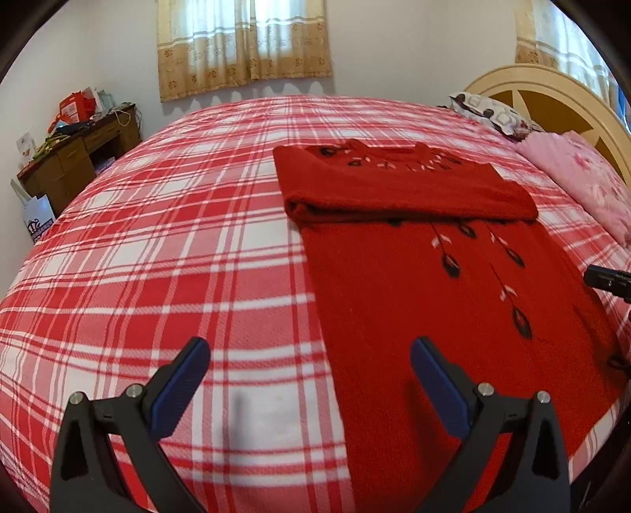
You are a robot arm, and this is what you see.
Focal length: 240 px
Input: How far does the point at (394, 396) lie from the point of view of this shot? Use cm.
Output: 12.0 cm
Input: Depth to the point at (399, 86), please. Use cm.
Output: 162.5 cm
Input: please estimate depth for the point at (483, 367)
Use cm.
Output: 12.3 cm
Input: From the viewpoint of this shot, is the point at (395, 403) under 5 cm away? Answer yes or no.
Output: no
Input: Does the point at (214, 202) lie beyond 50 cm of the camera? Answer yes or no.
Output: no
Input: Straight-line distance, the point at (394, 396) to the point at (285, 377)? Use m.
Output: 0.067 m
